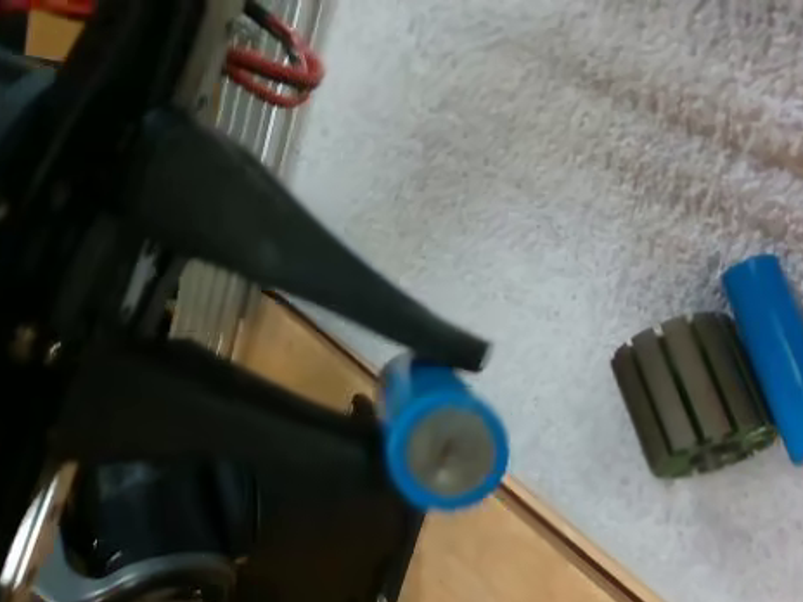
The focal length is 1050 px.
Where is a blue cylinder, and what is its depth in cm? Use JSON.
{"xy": [445, 436], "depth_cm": 17.3}
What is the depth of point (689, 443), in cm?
32.2
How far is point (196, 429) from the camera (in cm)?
20.3
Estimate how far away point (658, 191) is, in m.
0.38
